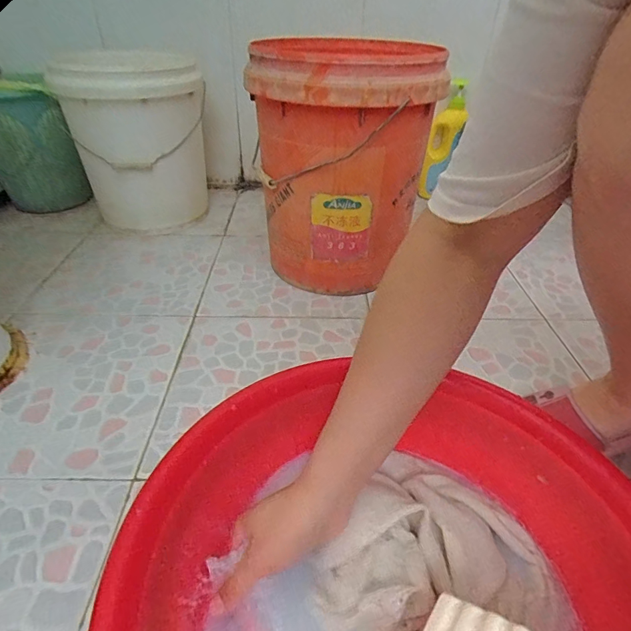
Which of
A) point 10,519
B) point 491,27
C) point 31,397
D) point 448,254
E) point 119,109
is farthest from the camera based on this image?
point 491,27

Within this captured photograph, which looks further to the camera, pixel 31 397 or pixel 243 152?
pixel 243 152

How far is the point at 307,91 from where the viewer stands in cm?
53.5

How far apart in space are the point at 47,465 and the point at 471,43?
1.17 meters

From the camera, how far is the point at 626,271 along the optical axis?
0.759 ft

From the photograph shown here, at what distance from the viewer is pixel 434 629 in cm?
26.1

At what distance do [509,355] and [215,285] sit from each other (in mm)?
509

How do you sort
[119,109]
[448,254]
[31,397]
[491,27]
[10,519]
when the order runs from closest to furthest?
[448,254] < [10,519] < [31,397] < [119,109] < [491,27]

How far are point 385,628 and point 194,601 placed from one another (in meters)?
0.14

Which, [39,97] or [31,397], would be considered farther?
[39,97]

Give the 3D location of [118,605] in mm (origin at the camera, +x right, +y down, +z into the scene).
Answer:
(-117, 173, 246)

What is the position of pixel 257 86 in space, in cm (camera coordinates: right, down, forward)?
(-8.0, -31.5, 57.0)

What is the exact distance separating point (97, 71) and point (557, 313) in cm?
86.3

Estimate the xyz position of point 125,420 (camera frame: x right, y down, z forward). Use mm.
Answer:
(-235, 130, 512)

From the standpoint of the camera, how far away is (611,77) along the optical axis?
17.5cm

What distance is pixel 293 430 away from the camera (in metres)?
0.40

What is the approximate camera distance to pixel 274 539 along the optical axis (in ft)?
1.01

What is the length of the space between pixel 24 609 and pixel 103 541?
7.2cm

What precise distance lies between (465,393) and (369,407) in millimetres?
131

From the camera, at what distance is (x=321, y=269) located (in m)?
0.71

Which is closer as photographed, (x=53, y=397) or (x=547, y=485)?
(x=547, y=485)

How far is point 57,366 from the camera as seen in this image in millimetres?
578

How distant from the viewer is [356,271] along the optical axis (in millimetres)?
713
